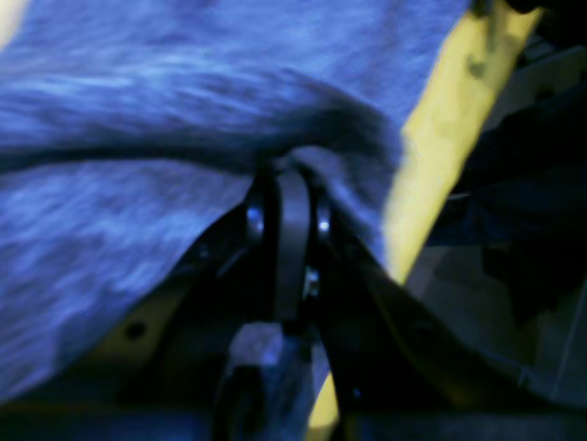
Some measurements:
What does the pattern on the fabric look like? The fabric has a mottled, heathered look with lighter and darker flecks of blue.
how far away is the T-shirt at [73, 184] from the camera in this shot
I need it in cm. Around 10.5 cm.
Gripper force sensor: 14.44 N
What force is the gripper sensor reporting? The gripper force sensor reports 14.44 N.
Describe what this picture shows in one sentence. A close-up, blurry view shows dark gripper fingers at a folded piece of blue fabric, with a yellow surface edge beside it and a dim area to the right.
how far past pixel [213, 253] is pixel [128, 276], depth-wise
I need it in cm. Around 2.6 cm.
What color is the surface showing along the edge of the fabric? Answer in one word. Yellow
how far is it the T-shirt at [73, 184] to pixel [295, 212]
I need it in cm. Around 7.2 cm.
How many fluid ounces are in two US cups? 16 US fluid ounces
